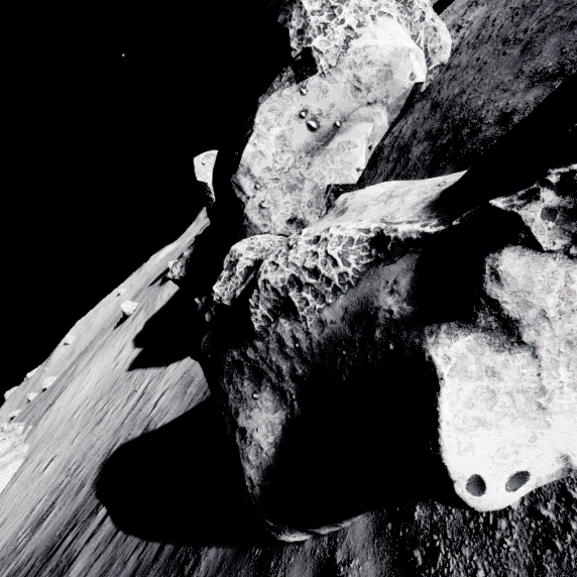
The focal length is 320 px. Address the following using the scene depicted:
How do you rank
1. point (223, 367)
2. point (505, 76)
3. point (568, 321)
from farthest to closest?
point (505, 76), point (223, 367), point (568, 321)

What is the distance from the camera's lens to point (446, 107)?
11.6m

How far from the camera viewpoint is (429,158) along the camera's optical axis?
962 cm

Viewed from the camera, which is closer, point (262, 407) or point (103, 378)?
point (262, 407)

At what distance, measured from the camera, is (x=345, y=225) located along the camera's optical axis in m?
3.35

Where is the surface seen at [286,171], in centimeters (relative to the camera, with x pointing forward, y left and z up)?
(1421, 3, 504)

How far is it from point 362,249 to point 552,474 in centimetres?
221

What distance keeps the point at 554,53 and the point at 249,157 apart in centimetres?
1022

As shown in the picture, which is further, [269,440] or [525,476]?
[269,440]

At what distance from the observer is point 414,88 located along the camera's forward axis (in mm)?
13346

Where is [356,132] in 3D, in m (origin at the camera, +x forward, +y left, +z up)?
(13.38, -2.82, 6.38)

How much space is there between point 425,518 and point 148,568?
722 cm

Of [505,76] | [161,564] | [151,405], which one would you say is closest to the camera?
[161,564]

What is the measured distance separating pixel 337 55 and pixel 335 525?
1518cm

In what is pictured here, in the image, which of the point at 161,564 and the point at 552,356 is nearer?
the point at 552,356

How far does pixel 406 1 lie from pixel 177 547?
66.8ft

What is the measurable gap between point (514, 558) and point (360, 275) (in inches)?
95.1

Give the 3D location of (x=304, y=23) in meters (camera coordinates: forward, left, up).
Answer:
(13.02, -0.65, 10.37)

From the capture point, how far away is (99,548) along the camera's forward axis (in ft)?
35.7

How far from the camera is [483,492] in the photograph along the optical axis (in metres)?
1.95

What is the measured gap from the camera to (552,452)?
188 cm

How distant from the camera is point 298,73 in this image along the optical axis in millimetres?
13524

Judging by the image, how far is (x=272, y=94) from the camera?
14.2 m
